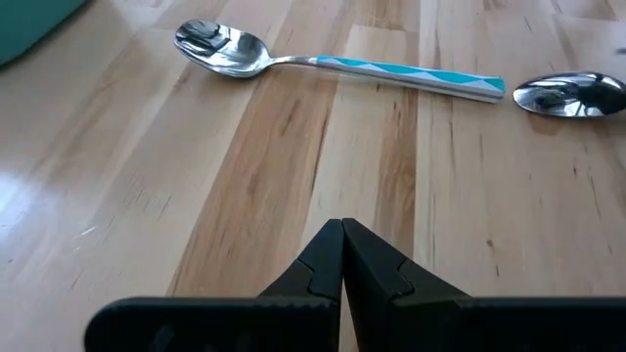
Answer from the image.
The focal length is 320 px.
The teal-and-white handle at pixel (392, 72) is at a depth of 169 mm.
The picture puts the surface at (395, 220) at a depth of 131 mm.
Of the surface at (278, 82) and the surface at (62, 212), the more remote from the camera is the surface at (278, 82).
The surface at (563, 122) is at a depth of 163 mm.
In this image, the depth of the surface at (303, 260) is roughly 73 mm.
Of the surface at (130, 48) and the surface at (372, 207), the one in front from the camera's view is the surface at (372, 207).
